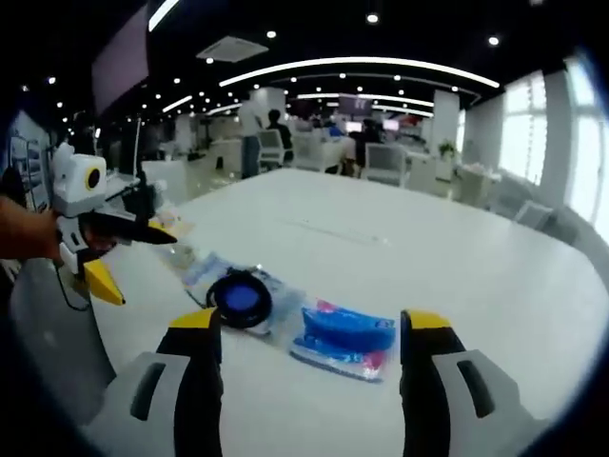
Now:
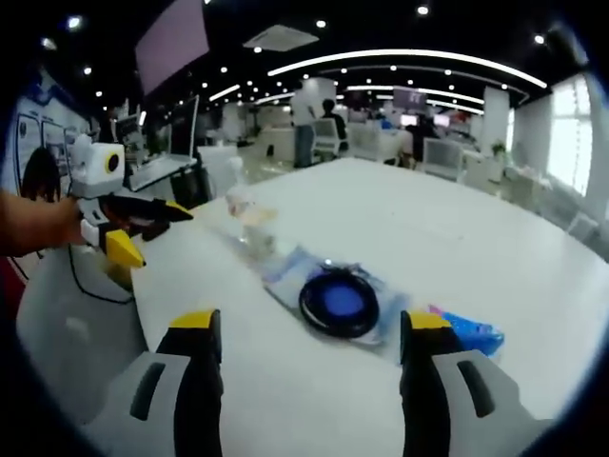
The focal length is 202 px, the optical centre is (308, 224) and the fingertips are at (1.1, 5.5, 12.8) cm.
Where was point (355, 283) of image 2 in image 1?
[254, 283]
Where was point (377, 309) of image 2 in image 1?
[270, 305]
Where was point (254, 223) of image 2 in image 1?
[181, 236]
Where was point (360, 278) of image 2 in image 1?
[257, 279]
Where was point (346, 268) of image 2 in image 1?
[247, 271]
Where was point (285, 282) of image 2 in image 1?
[200, 284]
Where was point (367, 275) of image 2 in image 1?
[267, 277]
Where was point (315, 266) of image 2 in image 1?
[223, 269]
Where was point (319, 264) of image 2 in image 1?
[226, 267]
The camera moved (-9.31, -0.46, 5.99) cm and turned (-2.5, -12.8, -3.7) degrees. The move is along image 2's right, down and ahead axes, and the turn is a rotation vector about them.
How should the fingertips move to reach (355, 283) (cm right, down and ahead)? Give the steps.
Same point in image 1: (254, 283)
Lens distortion: too large to triangulate
Depth by eye: about 28.4 cm
Right of the camera: about 6.9 cm
Down from the camera: about 8.6 cm
Offset = (right, down, depth) - fingertips = (6.9, 8.6, 28.4) - (1.1, 5.5, 12.8) = (5.8, 3.1, 15.6) cm
Between the fingers? no
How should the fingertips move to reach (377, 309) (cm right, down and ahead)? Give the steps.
Same point in image 1: (270, 305)
Lens distortion: too large to triangulate
Depth by eye: about 24.2 cm
Right of the camera: about 9.1 cm
Down from the camera: about 11.3 cm
Offset = (right, down, depth) - fingertips = (9.1, 11.3, 24.2) - (1.1, 5.5, 12.8) = (8.0, 5.8, 11.4) cm
Between the fingers? no
